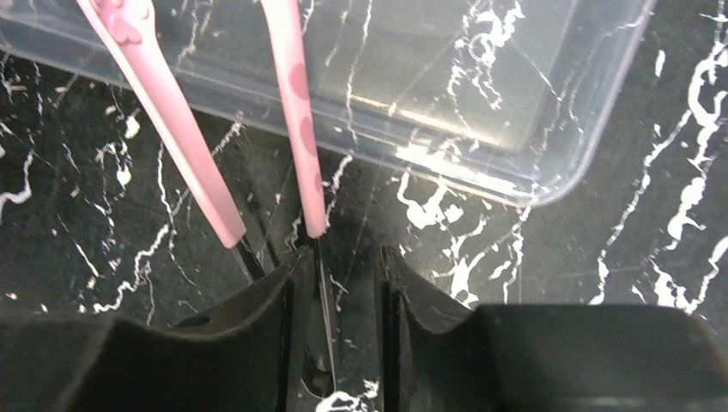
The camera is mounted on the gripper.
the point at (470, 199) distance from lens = 16.8cm
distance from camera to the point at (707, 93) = 16.0cm
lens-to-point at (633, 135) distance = 16.3cm
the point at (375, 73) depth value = 15.6cm
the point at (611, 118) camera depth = 16.2cm
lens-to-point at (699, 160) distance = 16.5cm
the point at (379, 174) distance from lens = 16.5cm
